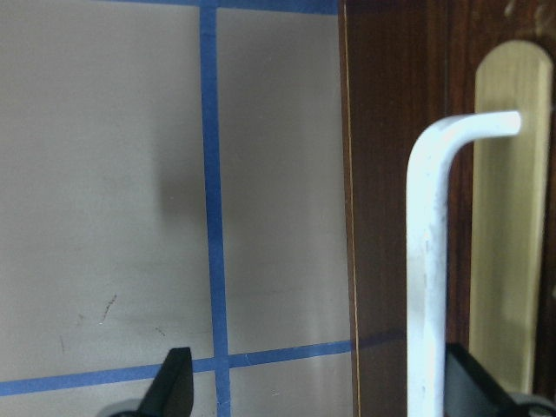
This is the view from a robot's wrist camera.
How far would the fingers have to move in a straight line to touch the white handle at (427,261) (cm)? Format: JSON
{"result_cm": 6.3}
